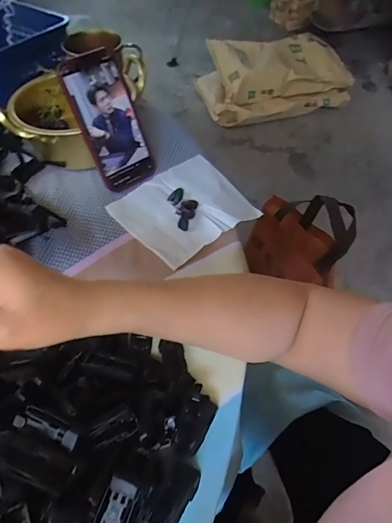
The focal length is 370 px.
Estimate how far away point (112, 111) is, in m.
0.460
